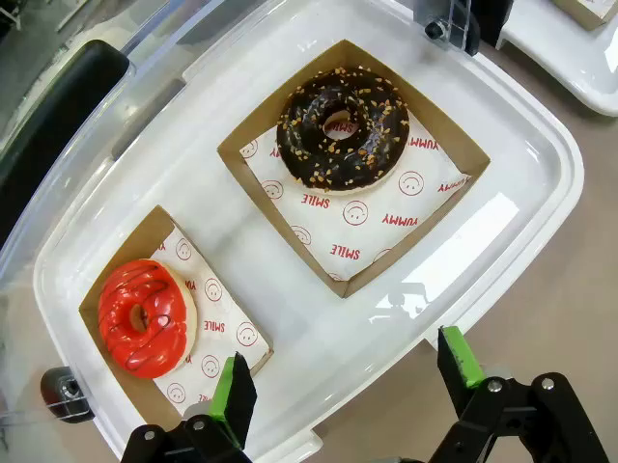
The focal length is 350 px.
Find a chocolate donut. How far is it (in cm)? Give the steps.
Position in the image: (323, 163)
Edges: (278, 143), (406, 115)
Span in the image = sqrt((406 - 278)^2 + (143 - 115)^2) = 131 px
True span ≈ 8.8 cm
Depth = focal length * true span / span in the image = 350 * 8.8 / 131 = 23.5 cm
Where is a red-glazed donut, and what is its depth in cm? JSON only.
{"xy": [142, 289], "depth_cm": 24.2}
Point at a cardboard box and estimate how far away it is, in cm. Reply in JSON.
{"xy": [344, 53], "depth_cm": 23.3}
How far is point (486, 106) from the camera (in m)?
0.22
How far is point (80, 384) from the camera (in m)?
0.25
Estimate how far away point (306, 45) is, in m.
0.26
